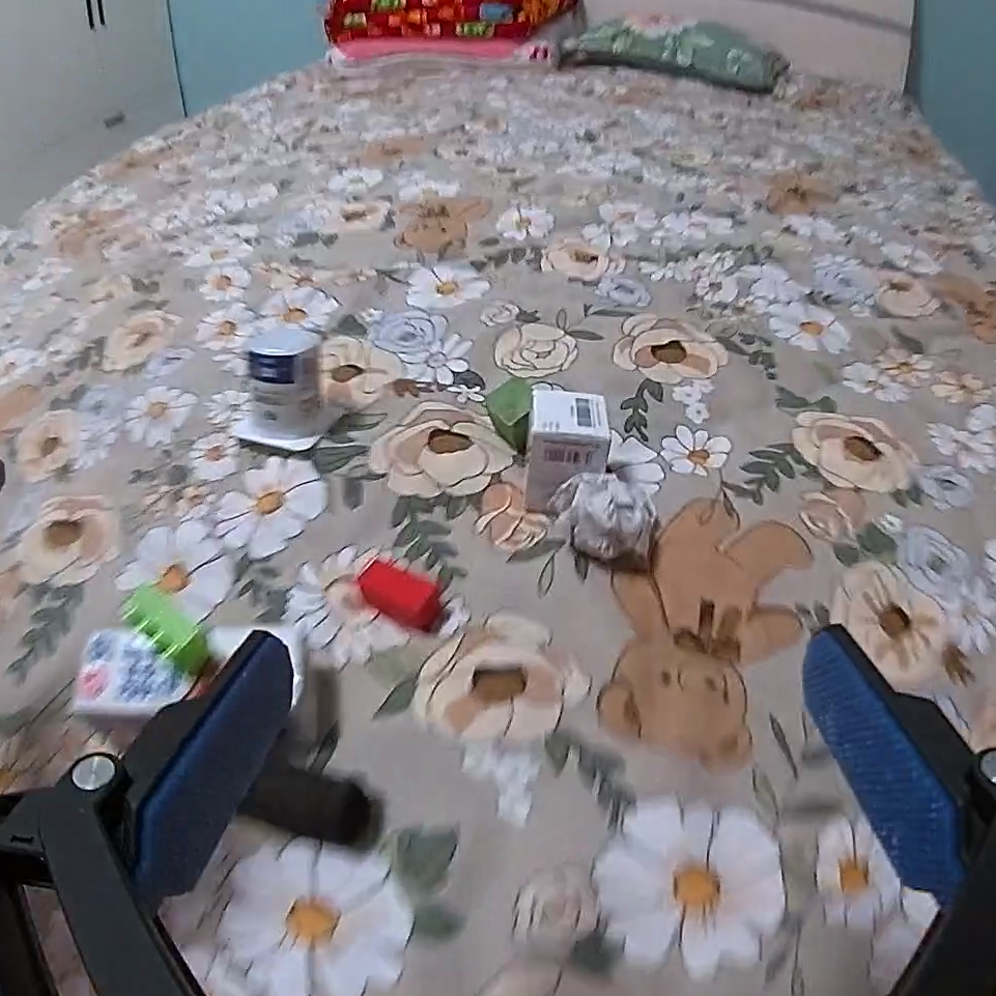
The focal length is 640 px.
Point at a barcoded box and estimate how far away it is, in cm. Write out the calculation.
Pixel: (567, 422)
Opposite edges: (528, 448), (607, 455)
Apparent size = sqrt((607 - 528)**2 + (455 - 448)**2) = 79 px
Physical size ~ 4.2 cm
Distance from the camera = focal length * physical size / apparent size = 640 * 4.2 / 79 = 34.0 cm
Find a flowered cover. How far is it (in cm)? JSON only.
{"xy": [625, 904], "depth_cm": 20.6}
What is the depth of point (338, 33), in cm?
134.9
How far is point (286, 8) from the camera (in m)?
1.722
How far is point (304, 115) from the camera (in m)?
1.120
